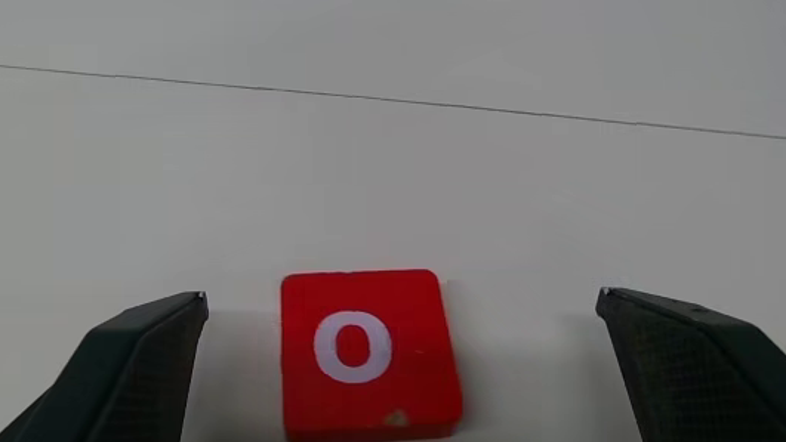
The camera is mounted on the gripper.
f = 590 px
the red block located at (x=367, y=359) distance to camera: 102 millimeters
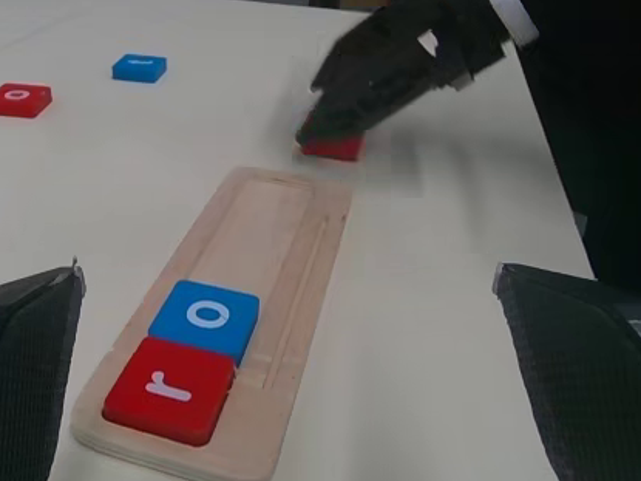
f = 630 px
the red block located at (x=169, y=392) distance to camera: 184 millimeters
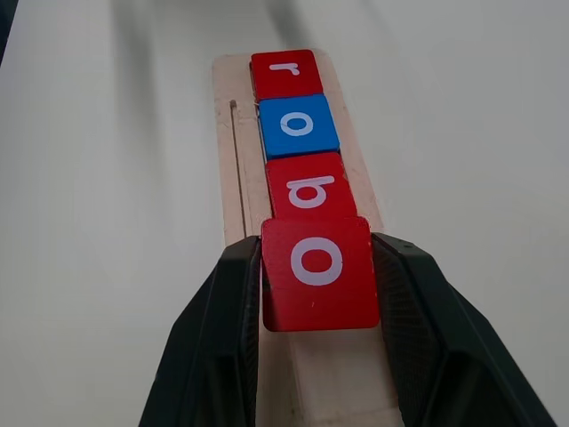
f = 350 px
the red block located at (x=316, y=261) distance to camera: 91 millimeters
